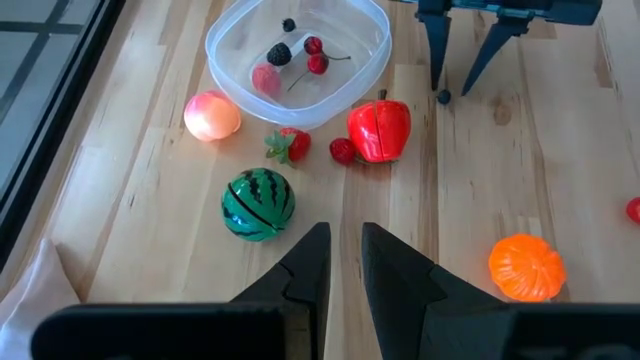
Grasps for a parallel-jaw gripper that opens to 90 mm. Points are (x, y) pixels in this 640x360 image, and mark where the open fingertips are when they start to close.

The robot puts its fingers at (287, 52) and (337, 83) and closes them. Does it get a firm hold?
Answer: No

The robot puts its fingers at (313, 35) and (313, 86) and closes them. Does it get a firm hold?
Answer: Yes

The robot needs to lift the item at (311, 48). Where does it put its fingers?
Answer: [[309, 31], [326, 89]]

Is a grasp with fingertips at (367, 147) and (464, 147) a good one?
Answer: No

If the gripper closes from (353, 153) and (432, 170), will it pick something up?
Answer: No

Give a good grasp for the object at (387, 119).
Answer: [[340, 125], [415, 143]]

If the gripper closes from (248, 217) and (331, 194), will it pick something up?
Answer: No

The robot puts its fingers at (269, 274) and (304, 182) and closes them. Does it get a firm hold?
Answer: No

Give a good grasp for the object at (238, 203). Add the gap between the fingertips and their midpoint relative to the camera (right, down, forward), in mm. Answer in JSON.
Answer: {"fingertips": [[222, 240], [298, 177]], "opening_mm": 84, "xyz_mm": [-53, 21, 279]}

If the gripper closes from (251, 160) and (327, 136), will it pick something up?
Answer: Yes

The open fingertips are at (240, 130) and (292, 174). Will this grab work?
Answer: No

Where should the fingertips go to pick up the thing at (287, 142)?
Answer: [[266, 126], [316, 174]]

